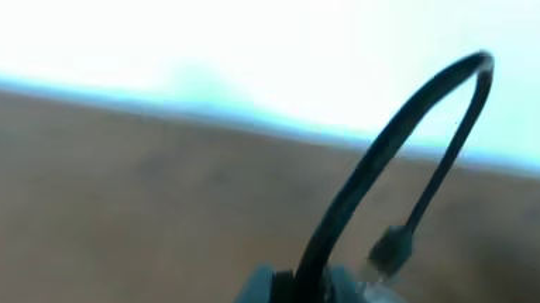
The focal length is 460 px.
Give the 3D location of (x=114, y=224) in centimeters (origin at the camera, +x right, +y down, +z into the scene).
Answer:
(-17.1, 8.1, 52.4)

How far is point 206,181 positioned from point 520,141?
17.98 inches

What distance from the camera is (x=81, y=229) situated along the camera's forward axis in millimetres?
515

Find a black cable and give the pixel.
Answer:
(396, 130)

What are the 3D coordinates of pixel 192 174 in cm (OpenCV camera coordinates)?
(-9.5, 2.7, 57.5)

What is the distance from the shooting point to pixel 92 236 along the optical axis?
0.512 m

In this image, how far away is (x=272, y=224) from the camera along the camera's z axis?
0.554 metres

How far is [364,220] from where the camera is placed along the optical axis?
0.575m

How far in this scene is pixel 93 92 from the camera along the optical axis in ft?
2.034

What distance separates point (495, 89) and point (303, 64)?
0.251 m

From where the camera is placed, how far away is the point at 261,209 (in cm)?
56.2

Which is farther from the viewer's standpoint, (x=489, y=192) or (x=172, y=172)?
(x=489, y=192)

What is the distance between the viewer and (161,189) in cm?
55.6

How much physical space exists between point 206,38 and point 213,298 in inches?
11.57

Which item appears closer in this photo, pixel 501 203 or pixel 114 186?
pixel 114 186

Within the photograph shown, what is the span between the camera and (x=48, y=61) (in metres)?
0.605

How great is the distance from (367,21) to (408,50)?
6.6 cm

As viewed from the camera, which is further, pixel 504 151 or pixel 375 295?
pixel 504 151
